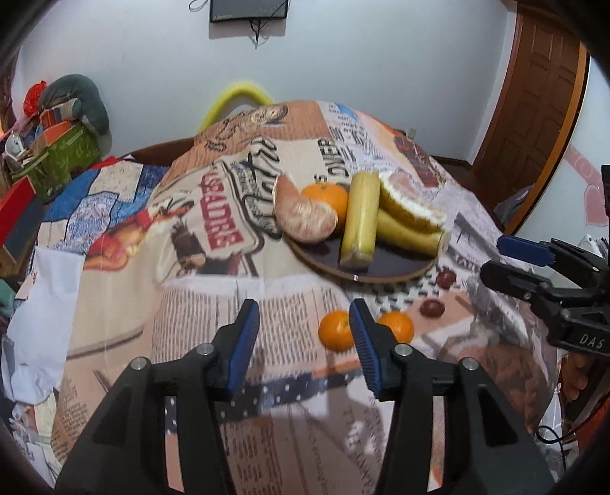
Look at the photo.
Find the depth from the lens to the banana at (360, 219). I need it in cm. 22.6 cm.
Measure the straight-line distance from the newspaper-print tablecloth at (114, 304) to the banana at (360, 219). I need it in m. 0.289 m.
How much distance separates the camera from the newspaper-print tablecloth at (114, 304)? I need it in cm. 19.3 cm.
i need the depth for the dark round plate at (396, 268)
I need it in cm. 23.9 cm.
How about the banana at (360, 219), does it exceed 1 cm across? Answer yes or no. Yes.
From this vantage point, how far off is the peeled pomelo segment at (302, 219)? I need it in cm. 23.6 cm.
